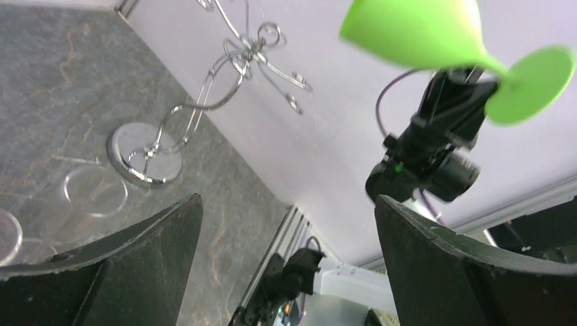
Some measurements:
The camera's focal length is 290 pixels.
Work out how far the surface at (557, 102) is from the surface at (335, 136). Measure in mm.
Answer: As the crow flies, the surface at (557, 102) to the surface at (335, 136) is 486 mm.
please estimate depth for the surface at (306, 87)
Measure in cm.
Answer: Measured from the camera, the surface at (306, 87) is 75.5 cm away.
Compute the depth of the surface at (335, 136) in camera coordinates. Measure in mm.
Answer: The camera sees the surface at (335, 136) at a depth of 791 mm.
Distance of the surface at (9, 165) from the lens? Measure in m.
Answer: Looking through the camera, the surface at (9, 165) is about 0.408 m away.
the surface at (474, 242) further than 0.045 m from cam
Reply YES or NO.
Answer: YES.
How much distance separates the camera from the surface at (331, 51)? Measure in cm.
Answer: Measured from the camera, the surface at (331, 51) is 70.7 cm away.
